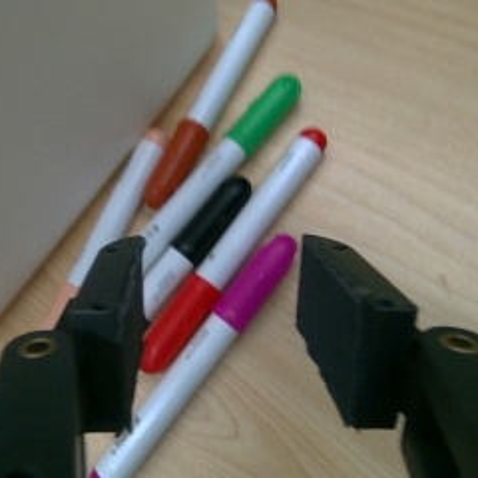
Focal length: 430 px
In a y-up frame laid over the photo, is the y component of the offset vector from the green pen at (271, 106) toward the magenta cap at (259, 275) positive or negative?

Negative

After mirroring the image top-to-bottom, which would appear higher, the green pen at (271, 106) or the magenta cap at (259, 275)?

The magenta cap

